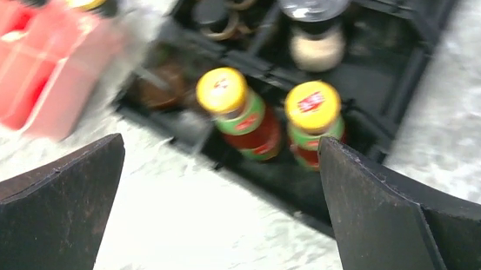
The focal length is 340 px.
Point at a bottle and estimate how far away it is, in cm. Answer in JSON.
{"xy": [246, 121], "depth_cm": 28.6}
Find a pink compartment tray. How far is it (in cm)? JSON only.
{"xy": [26, 67], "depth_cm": 54.6}
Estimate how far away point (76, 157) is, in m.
0.112
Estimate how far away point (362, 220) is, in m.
0.098
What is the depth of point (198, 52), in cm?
41.1
